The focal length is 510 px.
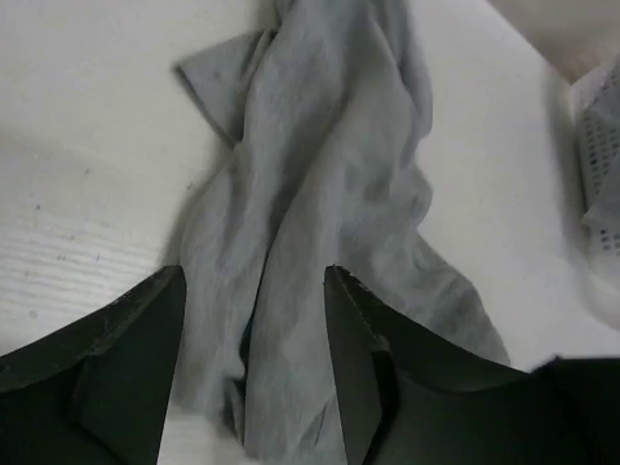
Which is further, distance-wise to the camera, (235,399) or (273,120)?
(273,120)

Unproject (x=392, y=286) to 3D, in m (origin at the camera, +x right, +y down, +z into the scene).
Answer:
(0.055, 0.036, 0.349)

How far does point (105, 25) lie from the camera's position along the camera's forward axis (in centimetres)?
24.9

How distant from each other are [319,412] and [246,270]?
8.9 centimetres

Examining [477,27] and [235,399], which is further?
[477,27]

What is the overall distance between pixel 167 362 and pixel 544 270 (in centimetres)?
50.2

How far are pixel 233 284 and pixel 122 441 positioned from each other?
178 millimetres

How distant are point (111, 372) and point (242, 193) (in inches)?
7.64

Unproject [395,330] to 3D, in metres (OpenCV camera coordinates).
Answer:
(0.016, 0.018, 0.095)

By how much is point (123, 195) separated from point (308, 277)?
108 millimetres

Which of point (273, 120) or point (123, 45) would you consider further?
point (273, 120)

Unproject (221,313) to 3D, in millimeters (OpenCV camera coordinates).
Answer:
(-46, 41, 258)

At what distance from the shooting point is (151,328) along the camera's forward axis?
0.362ft

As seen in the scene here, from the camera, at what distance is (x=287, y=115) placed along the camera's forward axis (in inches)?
12.69

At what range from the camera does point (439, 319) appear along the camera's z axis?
0.371m

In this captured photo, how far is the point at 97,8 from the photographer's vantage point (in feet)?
0.814

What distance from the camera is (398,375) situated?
7.1 cm

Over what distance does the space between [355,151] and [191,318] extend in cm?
14.8

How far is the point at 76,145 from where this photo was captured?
22.7cm

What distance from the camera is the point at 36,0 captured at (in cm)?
22.6

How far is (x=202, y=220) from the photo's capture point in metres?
0.257

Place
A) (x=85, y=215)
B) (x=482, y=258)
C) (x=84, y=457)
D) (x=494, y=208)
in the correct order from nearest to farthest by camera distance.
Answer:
(x=84, y=457)
(x=85, y=215)
(x=482, y=258)
(x=494, y=208)

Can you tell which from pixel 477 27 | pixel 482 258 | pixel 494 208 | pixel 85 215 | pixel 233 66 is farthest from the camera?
pixel 477 27
